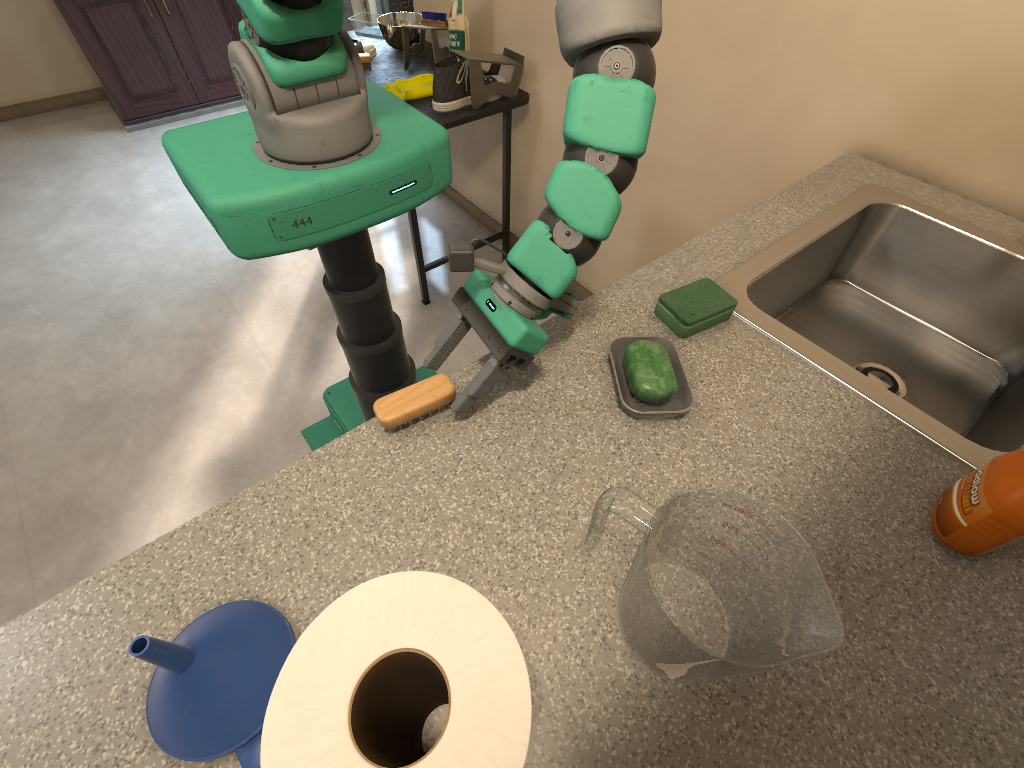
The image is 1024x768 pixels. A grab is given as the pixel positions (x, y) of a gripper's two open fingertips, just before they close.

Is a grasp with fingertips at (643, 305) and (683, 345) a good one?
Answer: No

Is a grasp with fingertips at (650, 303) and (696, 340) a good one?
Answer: Yes

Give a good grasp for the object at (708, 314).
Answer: [[654, 302], [696, 339]]

